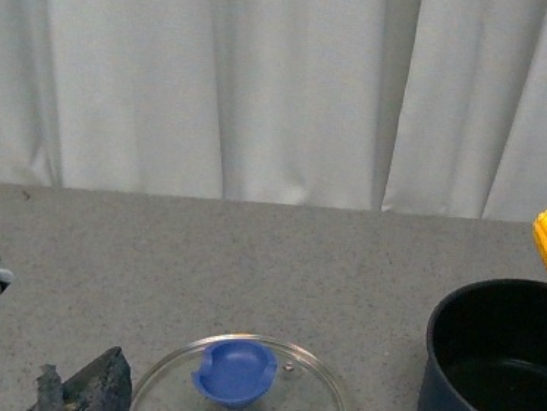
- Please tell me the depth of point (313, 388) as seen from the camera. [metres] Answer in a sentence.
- From where the picture was taken, point (313, 388) is about 0.46 m away.
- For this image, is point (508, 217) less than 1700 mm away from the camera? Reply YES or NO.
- YES
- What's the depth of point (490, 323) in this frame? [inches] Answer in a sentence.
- The depth of point (490, 323) is 18 in.
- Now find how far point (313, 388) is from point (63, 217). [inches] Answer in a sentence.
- In the real scene, point (63, 217) and point (313, 388) are separated by 15 in, point to point.
